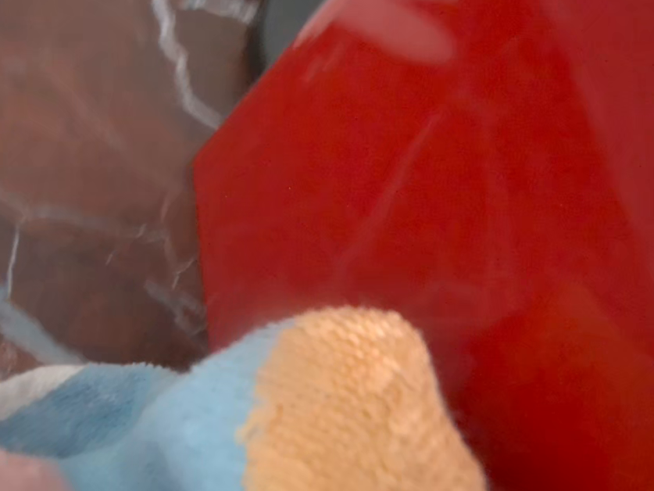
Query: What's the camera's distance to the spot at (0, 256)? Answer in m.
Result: Approx. 0.157 metres
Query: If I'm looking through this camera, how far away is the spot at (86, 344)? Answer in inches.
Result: Approx. 6.4 inches
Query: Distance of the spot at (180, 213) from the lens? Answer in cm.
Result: Approx. 18.4 centimetres
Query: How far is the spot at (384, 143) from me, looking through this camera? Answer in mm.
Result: Approx. 98 millimetres
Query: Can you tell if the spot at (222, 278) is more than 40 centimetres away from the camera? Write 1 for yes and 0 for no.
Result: 0
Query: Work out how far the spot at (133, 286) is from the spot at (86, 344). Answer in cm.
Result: Approx. 2.3 centimetres
